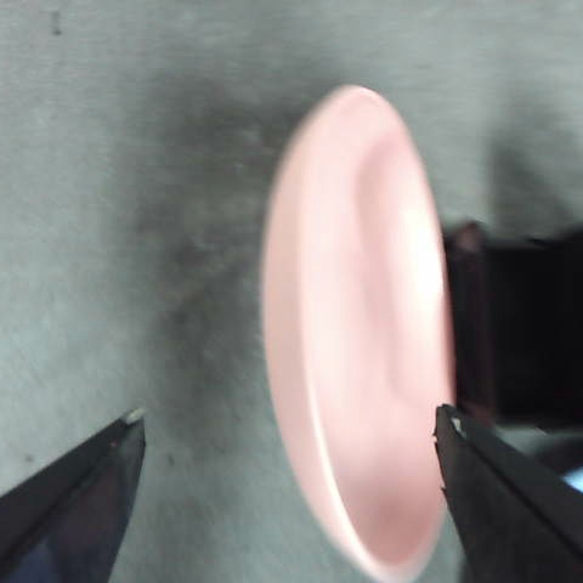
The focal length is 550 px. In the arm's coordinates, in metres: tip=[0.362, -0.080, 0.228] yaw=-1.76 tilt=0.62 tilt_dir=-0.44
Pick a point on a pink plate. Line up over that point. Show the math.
Pink plate: at (356, 306)
Going straight down, the gripper lands at: (232, 427)
Error right in the picture: about 0.055 m
Error up in the picture: about 0.057 m
Picture right, in the arm's axes = (cos(yaw), sin(yaw)) = (cos(-1.76), sin(-1.76)) = (-0.188, -0.982)
Picture up, in the arm's axes = (-sin(yaw), cos(yaw)) = (0.982, -0.188)
Move = error right * picture right + error up * picture up = 0.055 * (-0.188, -0.982) + 0.057 * (0.982, -0.188) = (0.046, -0.065) m
Goal = tip + move = (0.362, -0.080) + (0.046, -0.065) = (0.408, -0.145) m
Length of the move = sqrt(0.046^2 + (-0.065)^2) = 0.080 m
Lined up before the move (within 0.02 m)? 0.080 >= 0.02, so no
